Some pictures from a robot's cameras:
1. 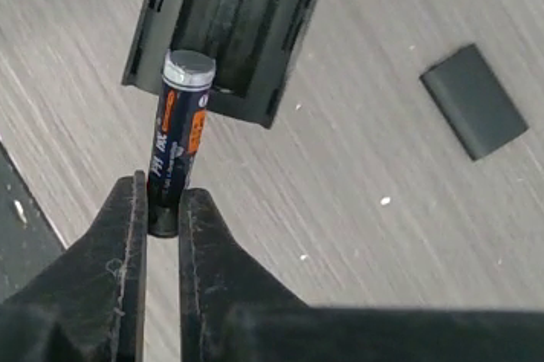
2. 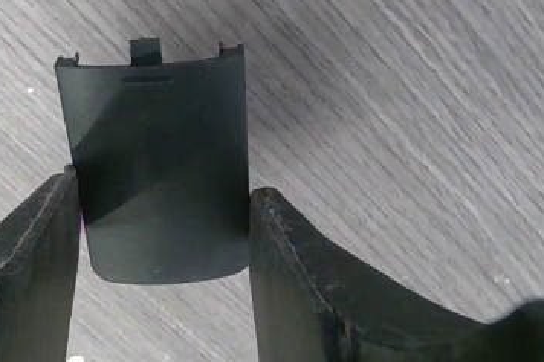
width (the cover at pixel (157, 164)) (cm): 3.7
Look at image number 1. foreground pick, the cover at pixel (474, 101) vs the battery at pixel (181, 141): battery
